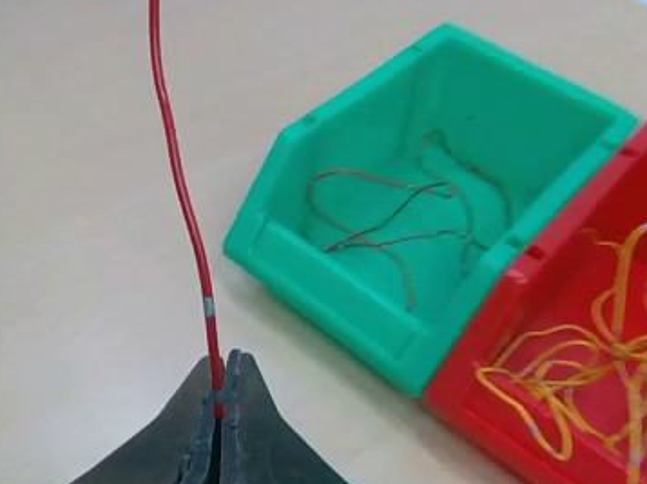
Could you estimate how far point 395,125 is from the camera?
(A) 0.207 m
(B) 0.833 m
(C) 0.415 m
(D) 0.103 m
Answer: (C)
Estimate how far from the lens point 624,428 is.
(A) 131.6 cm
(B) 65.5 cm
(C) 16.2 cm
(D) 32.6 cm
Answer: (D)
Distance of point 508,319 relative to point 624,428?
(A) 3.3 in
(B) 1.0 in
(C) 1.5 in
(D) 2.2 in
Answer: (A)
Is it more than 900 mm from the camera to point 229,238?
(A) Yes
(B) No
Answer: (B)
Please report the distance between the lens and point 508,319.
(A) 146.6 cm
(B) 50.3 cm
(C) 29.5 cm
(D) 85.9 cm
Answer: (C)
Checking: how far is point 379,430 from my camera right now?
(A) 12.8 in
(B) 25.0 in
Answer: (A)
